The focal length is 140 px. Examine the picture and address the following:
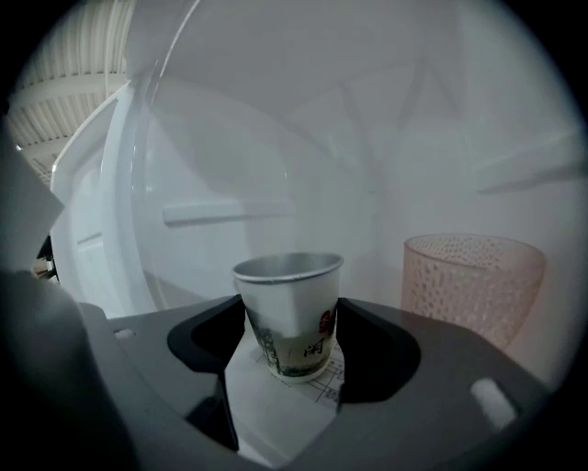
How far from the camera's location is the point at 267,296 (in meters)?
0.060

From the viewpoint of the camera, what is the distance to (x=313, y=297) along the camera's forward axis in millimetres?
62

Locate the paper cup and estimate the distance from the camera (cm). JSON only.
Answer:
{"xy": [287, 285], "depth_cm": 5.9}

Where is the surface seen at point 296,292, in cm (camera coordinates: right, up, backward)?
(0.1, -2.8, -5.9)

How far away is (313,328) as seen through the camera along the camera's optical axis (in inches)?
2.61

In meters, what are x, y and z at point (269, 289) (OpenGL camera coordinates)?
(-0.011, -0.027, -0.060)

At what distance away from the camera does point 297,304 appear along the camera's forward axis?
0.195ft

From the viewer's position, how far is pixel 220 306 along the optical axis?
6.2cm

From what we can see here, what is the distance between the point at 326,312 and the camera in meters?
0.069

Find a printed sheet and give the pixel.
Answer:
(281, 396)

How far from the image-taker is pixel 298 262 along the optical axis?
10.3 centimetres

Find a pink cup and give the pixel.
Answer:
[472,280]

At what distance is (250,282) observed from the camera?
2.52 inches
